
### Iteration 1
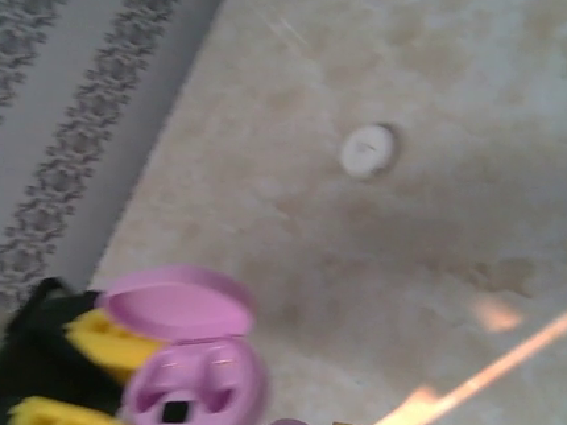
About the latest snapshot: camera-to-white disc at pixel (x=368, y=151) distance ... 44.3 centimeters.

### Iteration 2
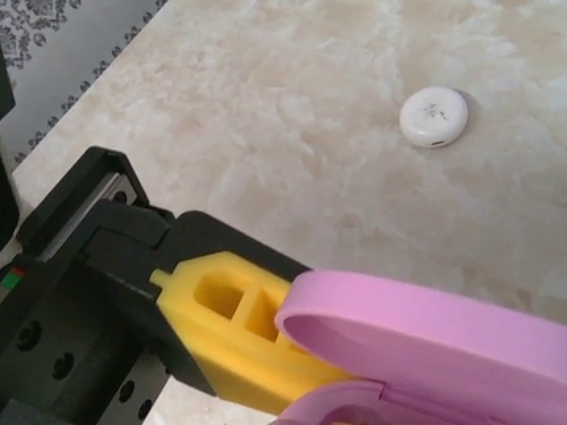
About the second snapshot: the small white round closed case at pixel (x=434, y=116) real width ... 4.9 centimeters.
